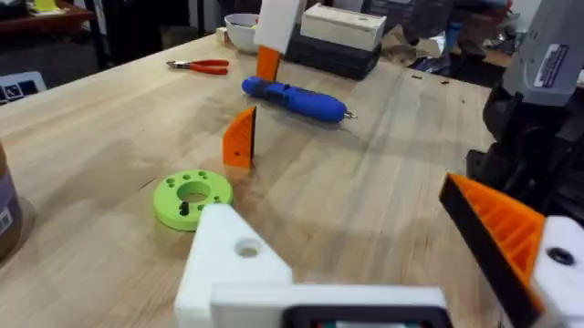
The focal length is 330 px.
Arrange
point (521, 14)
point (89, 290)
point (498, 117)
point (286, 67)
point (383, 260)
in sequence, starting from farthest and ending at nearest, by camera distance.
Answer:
point (521, 14)
point (286, 67)
point (498, 117)
point (383, 260)
point (89, 290)

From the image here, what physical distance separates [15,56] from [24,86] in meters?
2.117

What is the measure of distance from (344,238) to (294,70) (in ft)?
1.729

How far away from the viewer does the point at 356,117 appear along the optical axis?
631 millimetres

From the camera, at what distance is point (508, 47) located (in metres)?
1.623

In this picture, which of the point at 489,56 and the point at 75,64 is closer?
the point at 489,56

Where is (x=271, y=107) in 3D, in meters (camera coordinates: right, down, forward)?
(-0.034, -0.112, 0.623)

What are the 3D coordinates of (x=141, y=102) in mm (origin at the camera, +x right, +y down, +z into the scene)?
(-259, -114, 584)

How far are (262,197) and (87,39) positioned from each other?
3.812 m

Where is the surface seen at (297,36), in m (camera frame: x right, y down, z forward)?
(0.019, -0.323, 0.822)

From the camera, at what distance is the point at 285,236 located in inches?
14.67

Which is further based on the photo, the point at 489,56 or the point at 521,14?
the point at 521,14

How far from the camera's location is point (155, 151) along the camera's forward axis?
18.56 inches

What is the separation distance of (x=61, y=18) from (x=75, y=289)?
143.2 cm

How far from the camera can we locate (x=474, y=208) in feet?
0.582

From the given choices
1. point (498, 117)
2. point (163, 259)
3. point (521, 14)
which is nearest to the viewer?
point (163, 259)

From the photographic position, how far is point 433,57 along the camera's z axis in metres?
1.474

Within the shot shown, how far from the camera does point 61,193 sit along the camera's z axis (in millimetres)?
387

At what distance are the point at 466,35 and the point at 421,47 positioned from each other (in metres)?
0.376

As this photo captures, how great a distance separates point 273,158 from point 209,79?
0.305 meters

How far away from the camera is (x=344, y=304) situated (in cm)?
10.1

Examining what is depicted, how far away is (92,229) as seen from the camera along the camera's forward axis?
35.1 centimetres

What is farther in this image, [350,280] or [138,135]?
[138,135]
